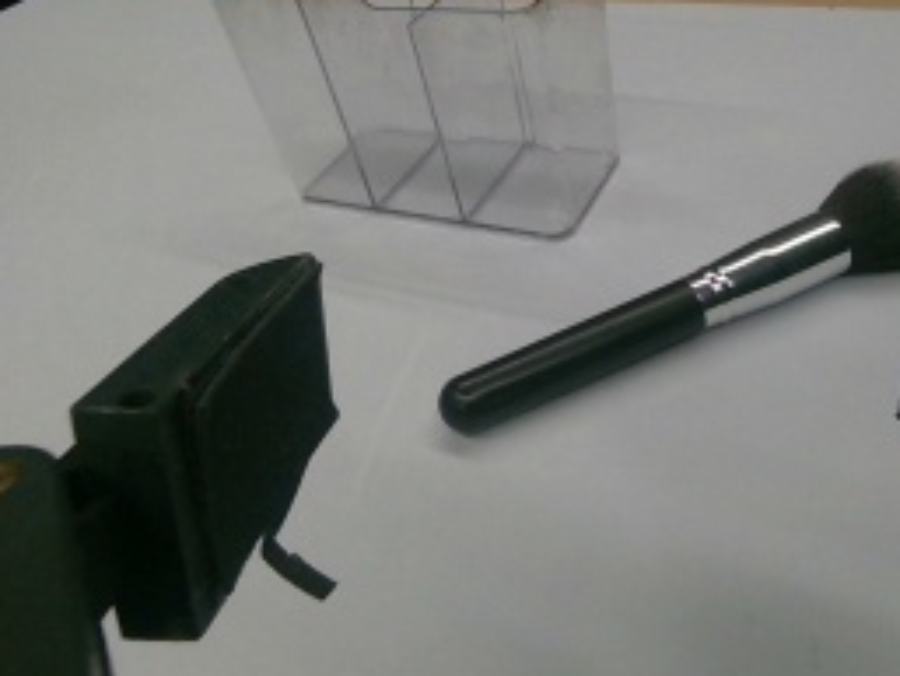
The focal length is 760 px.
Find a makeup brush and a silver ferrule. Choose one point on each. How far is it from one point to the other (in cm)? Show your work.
Makeup brush: at (870, 232), depth ≈ 22.9 cm
Silver ferrule: at (796, 257), depth ≈ 22.8 cm
Gap in the image plane ≈ 2.4 cm
Depth gap = 22.9 - 22.8 = 0.1 cm
Straight-line distance = √(gap in the image plane² + depth gap²) = √(2.4² + 0.1²) = 2.4 cm
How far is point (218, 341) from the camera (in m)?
0.074
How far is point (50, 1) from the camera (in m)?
0.582
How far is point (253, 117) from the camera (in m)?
0.390
